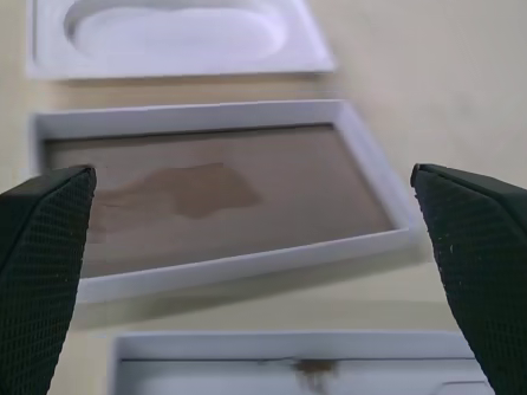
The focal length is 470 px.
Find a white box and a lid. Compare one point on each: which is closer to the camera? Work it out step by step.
White box: at (118, 122), depth ≈ 24.3 cm
Lid: at (97, 24), depth ≈ 30.1 cm
Compare the depths: 24.3 < 30.1
Answer: white box
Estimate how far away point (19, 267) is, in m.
0.065
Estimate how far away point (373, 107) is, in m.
0.296
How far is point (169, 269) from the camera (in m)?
0.188
